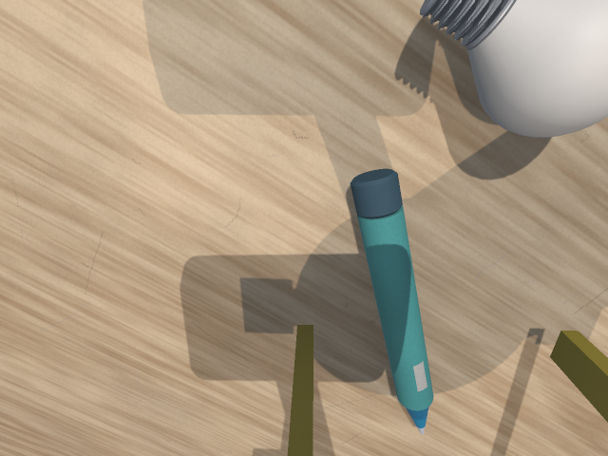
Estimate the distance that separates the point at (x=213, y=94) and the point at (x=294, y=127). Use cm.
2.6

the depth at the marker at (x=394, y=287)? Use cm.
9.6

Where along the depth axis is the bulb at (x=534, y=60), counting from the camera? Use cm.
6.0

